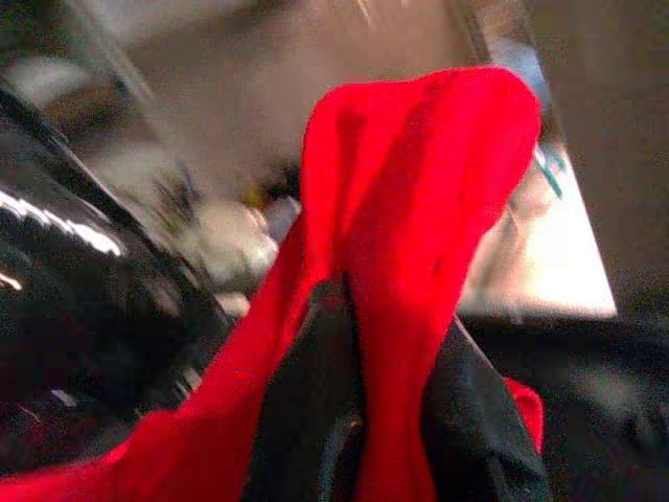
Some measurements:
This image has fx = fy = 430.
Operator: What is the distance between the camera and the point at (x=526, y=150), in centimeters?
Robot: The depth is 8.0 cm.
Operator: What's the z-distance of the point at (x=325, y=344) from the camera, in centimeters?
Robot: Depth: 6.4 cm.
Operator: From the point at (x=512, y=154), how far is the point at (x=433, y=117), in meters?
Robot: Just about 0.017 m.
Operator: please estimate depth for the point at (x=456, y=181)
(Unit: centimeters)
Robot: Approximately 7.5 cm.
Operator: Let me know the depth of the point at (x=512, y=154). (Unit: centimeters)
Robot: Somewhere near 7.8 cm.
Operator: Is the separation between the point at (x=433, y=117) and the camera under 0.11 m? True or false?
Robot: true
